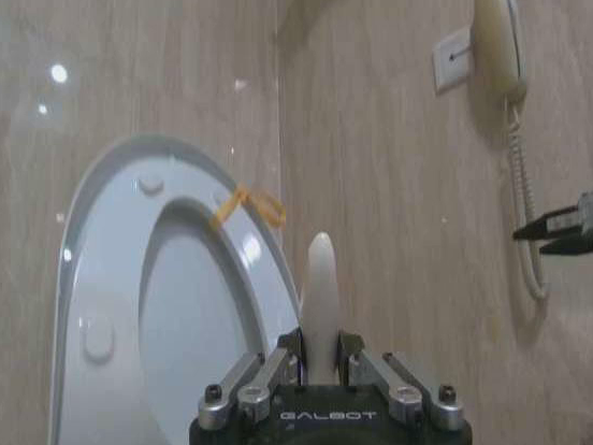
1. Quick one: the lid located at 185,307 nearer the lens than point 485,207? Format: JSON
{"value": true}
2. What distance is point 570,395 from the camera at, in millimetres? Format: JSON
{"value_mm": 578}
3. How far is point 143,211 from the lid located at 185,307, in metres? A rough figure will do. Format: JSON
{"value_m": 0.13}
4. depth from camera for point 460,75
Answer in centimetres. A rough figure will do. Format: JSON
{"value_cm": 79}
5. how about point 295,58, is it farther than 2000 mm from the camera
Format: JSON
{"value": false}
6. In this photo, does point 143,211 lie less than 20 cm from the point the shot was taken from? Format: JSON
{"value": false}
